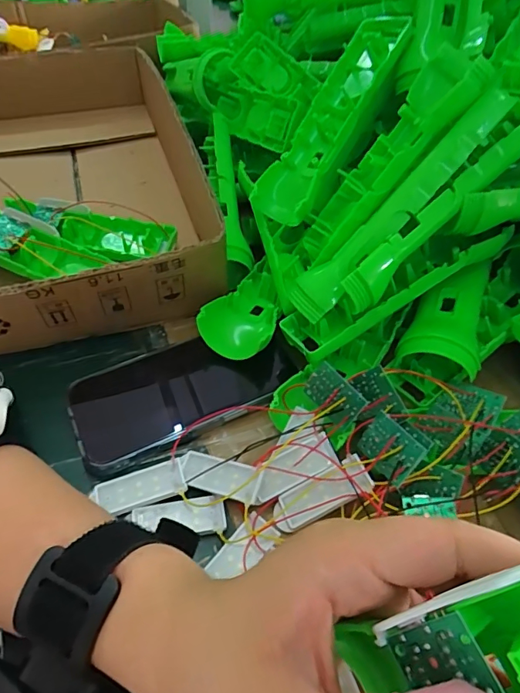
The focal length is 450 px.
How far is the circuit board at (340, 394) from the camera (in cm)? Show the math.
Endpoints: (311, 374), (356, 420)
Actual size ≈ 3.8 cm
Size in pixels = √((356 − 311)² + (420 − 374)²) = 64 px
Depth = focal length × actual size / size in pixels = 450 × 3.8 / 64 = 26.7 cm
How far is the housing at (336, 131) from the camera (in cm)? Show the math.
Endpoints: (405, 17), (271, 219)
Actual size ≈ 18.0 cm
Size in pixels = √((405 − 271)² + (219 − 17)²) = 242 px
Depth = focal length × actual size / size in pixels = 450 × 18.0 / 242 = 33.5 cm
